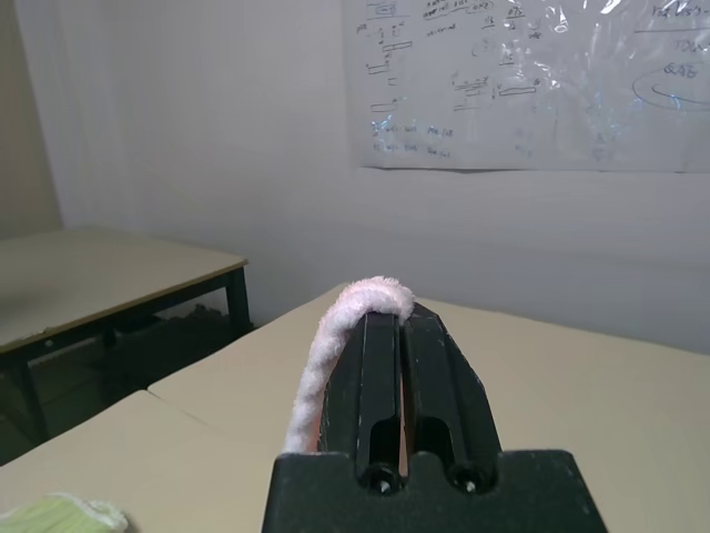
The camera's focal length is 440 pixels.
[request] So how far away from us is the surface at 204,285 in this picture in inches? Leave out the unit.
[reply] 49.9
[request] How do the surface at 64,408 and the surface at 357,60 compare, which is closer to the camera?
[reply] surface at 357,60
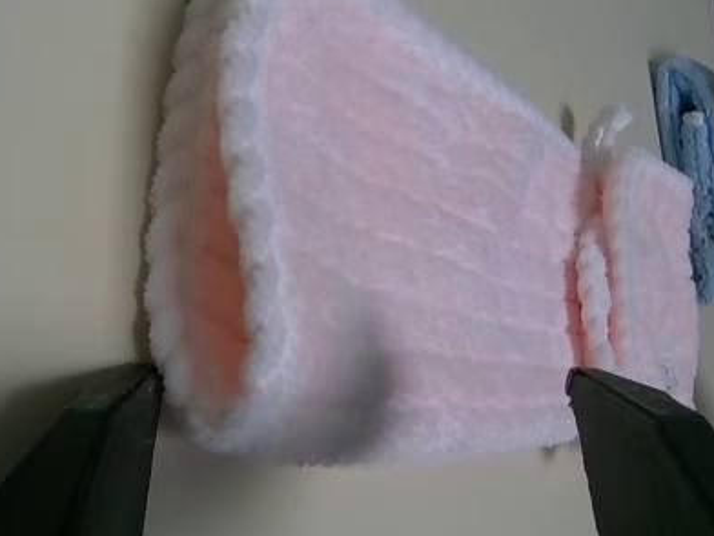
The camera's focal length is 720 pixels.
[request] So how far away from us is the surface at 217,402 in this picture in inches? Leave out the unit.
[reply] 4.7
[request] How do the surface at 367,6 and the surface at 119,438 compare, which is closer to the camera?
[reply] surface at 119,438
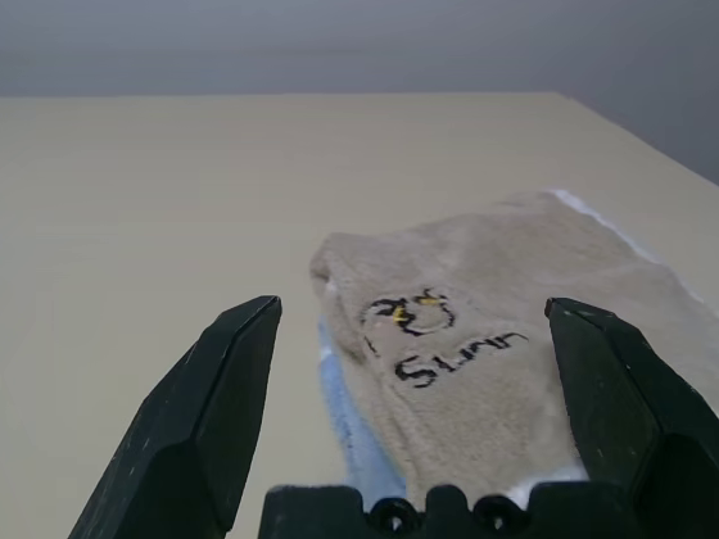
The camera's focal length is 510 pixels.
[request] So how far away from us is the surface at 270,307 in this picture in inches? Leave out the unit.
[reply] 4.5
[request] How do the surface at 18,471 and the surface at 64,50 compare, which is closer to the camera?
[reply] surface at 18,471
